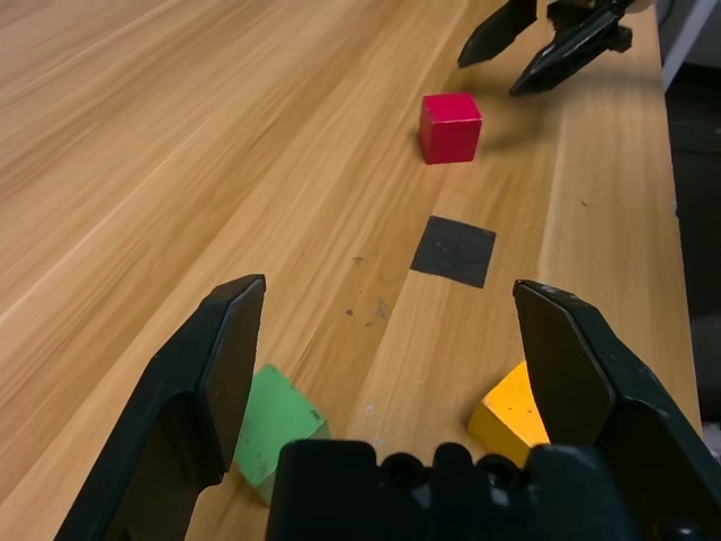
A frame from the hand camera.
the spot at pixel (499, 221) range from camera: 32.5cm
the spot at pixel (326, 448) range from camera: 6.2cm
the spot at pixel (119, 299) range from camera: 27.8cm
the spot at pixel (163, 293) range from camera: 28.1cm
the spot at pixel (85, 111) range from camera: 42.1cm
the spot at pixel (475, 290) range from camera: 28.3cm
